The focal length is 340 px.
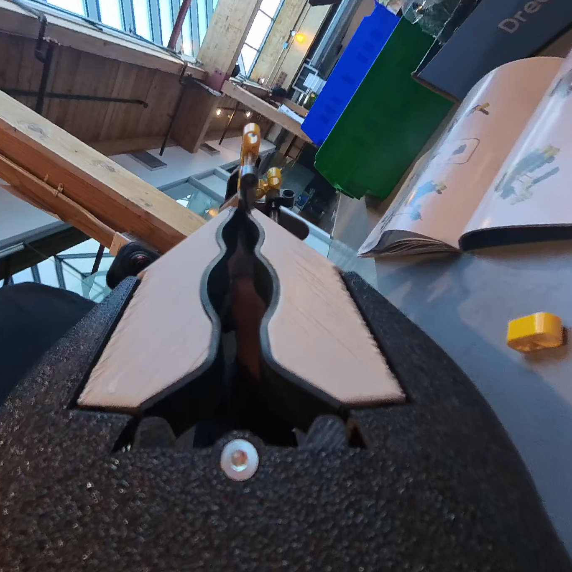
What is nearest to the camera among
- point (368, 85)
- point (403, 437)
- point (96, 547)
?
point (96, 547)

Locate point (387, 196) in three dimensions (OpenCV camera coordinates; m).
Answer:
(0.122, -0.114, 0.427)

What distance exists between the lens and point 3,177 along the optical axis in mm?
882

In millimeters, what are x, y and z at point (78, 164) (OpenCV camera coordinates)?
(-586, -341, 843)

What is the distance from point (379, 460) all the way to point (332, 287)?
45 mm

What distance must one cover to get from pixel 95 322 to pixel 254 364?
17.4 cm

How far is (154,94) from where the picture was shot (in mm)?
4312

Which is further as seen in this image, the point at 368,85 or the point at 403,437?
the point at 368,85

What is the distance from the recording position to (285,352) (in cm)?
7.6

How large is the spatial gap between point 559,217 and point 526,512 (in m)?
0.11

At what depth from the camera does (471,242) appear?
19.6 cm

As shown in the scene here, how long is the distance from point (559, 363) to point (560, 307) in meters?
0.02

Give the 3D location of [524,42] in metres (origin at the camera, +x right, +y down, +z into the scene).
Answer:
(0.171, -0.178, 0.250)

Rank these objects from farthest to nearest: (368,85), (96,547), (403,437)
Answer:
(368,85), (403,437), (96,547)

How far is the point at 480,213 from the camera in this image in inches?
6.79

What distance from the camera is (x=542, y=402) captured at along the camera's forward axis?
11.3cm

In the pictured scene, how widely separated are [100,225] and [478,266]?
93.5 cm

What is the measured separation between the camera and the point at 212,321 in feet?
0.27

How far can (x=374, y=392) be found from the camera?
0.07m

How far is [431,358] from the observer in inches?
3.14

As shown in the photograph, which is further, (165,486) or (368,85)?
(368,85)

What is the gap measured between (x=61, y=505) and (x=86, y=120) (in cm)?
456.9

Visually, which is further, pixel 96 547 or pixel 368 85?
pixel 368 85
